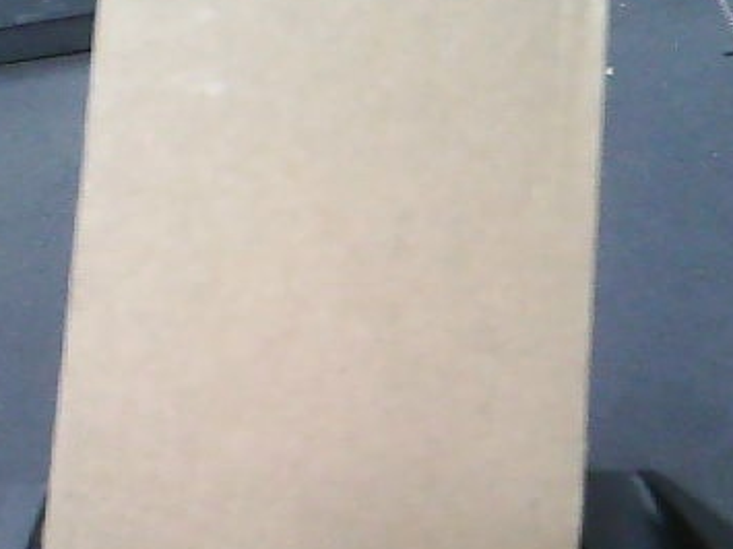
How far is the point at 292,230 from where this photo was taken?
0.312 feet

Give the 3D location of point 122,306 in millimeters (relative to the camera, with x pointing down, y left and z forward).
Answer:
(3, 23, 95)

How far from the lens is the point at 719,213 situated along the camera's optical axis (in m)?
0.64

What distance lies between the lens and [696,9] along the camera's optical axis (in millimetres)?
853

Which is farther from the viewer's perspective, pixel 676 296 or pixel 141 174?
pixel 676 296

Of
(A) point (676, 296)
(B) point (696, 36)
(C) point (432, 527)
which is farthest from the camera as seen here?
(B) point (696, 36)

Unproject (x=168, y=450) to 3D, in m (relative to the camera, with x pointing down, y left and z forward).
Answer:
(0.016, 0.018, 0.094)

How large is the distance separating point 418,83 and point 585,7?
0.02m

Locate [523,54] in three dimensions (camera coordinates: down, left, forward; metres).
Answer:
(-0.021, -0.015, 0.097)

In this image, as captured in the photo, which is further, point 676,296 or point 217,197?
point 676,296

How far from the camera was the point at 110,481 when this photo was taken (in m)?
0.09

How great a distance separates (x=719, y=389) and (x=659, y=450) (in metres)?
0.05

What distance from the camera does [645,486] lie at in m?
0.11

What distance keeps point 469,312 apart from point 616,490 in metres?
0.03

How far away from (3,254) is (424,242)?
73.2cm

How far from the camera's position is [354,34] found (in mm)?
97

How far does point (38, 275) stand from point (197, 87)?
0.68 meters

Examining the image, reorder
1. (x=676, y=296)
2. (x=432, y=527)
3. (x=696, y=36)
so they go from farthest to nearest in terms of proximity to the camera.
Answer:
1. (x=696, y=36)
2. (x=676, y=296)
3. (x=432, y=527)

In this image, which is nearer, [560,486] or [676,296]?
[560,486]

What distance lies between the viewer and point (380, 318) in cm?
9.5

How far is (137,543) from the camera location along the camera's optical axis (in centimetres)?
9.3

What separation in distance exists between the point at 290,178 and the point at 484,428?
29 millimetres

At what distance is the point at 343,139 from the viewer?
0.10 m
